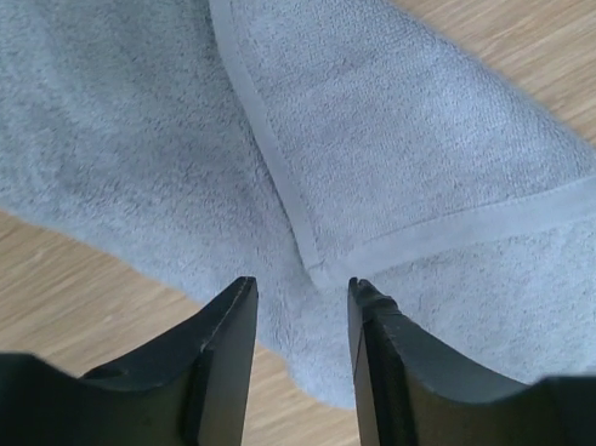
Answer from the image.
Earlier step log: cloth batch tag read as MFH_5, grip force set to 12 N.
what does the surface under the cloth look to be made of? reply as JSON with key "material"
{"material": "wood"}

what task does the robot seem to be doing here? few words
Folding or unfolding a towel

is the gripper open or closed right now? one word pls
Open

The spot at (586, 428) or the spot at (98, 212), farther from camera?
spot at (98, 212)

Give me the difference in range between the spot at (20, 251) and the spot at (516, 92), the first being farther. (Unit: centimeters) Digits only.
2.8

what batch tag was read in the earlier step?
The batch tag was read as MFH_5.

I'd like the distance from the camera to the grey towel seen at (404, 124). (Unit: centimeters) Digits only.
18.4

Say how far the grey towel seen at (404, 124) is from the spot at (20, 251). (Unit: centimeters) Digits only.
17.4

